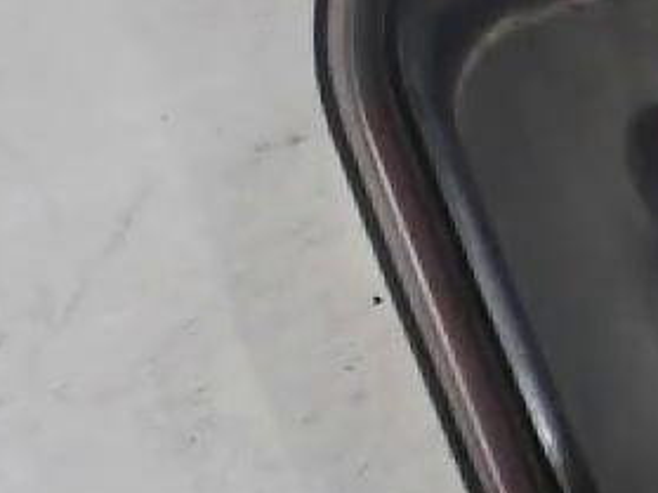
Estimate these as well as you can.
(1) Could you estimate how far the point at (588, 307) is from the camera? I need it in centimeters. Format: JSON
Solution: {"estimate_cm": 22.1}
(2) Does the point at (126, 55) fall at a range of less than 47 centimeters from the camera? Format: JSON
Solution: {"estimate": true}
(3) How far do you reckon the point at (69, 206) is from the point at (128, 178)? I need it in centimeters. Format: JSON
Solution: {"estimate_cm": 1.2}
(4) please estimate depth for the point at (498, 187)
I need it in centimeters. Format: JSON
Solution: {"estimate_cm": 22.4}
(5) How far does the point at (652, 425) sit from the point at (498, 187)? I need it in centimeters. Format: JSON
Solution: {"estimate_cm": 5.5}
(6) Is the point at (69, 206) in excess of 10 centimeters from the lens? Format: JSON
Solution: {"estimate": true}
(7) distance from camera to the point at (128, 178)? I need it in centimeters. Format: JSON
Solution: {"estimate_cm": 23.3}
(8) Could you estimate how far the point at (652, 425) is from the camera? I need it in centimeters. Format: JSON
Solution: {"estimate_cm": 21.8}
